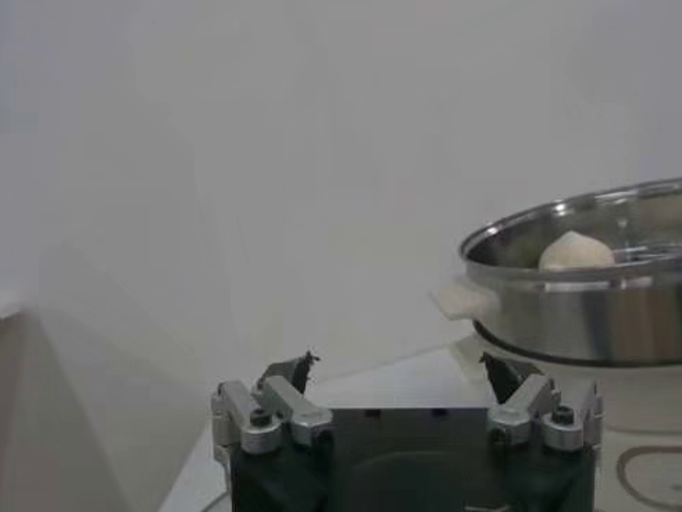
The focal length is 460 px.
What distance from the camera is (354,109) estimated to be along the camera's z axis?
2.209 ft

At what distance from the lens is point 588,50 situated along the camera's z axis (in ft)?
2.141

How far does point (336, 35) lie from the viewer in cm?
65.3

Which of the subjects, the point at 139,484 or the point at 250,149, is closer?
the point at 250,149

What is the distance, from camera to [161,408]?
0.767m

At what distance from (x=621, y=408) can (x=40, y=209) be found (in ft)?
2.508

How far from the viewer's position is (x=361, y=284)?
0.728 meters

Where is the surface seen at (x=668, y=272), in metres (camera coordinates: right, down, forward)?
(0.194, 0.009, 0.255)

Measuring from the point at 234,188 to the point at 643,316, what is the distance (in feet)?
1.865

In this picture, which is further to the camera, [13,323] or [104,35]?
[13,323]

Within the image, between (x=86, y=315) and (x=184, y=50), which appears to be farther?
(x=86, y=315)

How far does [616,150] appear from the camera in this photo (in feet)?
2.236

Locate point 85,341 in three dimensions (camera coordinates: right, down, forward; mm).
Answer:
(-399, 134, 741)

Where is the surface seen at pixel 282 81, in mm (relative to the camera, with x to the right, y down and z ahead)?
(-83, -251, 665)

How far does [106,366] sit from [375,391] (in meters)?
0.431

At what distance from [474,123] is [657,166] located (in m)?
0.306

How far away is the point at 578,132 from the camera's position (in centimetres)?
67.7

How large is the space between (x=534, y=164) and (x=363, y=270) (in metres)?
0.313

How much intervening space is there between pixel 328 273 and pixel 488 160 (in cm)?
30.3

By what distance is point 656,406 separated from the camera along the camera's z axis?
10.82 inches

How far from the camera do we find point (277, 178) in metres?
0.693
